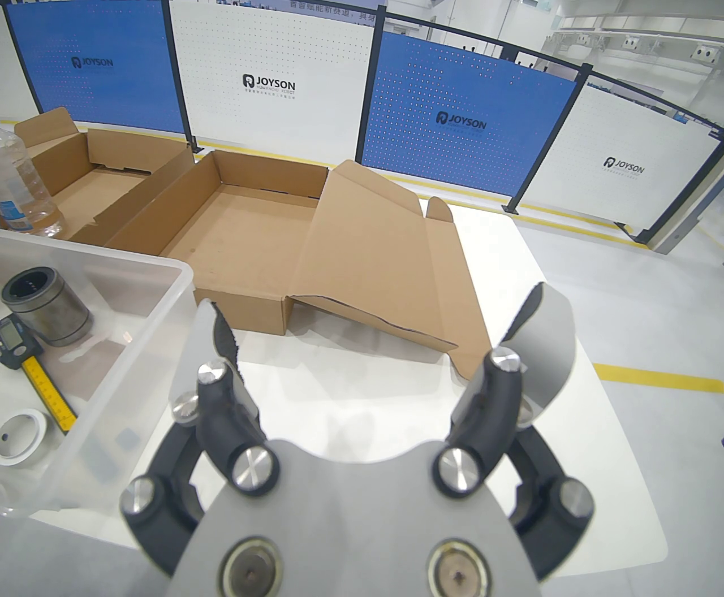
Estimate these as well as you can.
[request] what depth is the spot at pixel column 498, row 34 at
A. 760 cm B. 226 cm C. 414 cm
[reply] B.
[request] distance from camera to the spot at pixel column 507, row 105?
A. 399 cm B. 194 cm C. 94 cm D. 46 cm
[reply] B.
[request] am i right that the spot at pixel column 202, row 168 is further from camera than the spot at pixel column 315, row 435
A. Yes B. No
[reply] A.
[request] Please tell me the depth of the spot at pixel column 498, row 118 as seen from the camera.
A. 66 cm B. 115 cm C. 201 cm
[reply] C.
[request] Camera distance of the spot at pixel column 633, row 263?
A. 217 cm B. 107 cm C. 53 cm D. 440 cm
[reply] A.
